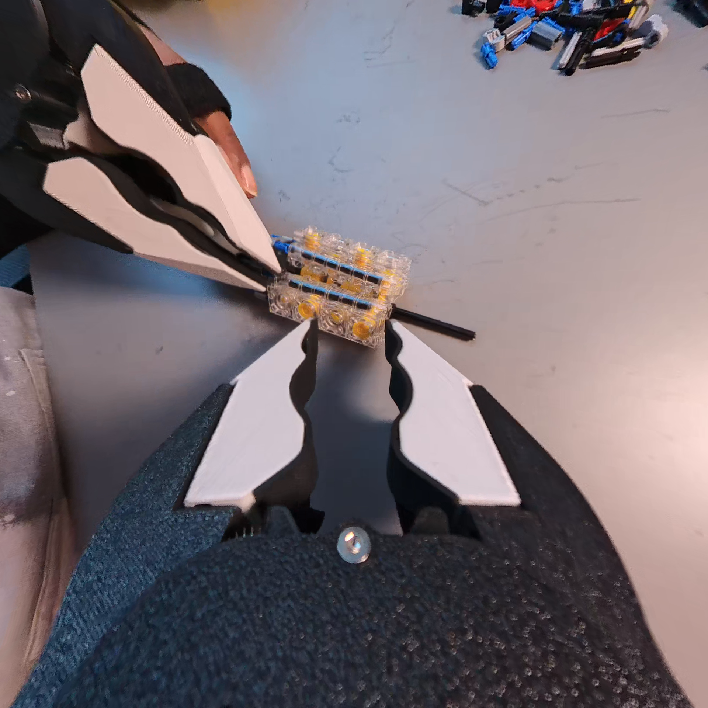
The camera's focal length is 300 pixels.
(1) Give me the direct distance from the surface at x=565, y=112 to the surface at x=563, y=314. Use inches. Leave out the unit.
Solution: 4.7
(2) Of the surface at x=193, y=455 and the surface at x=565, y=112, which has the smaller depth?
Solution: surface at x=193, y=455
(3) How far back from the surface at x=159, y=473 is the surface at x=703, y=197 along the optical axis (inches)? Leave out the unit.
Solution: 2.9
(4) What's the 3D distance the surface at x=663, y=160 to the surface at x=159, y=473 (inches)? Leave out the unit.
Solution: 9.8
(5) Is the surface at x=563, y=314 less than 9.5 inches away from where the picture was taken? Write 1 for yes and 0 for no.
Solution: 1
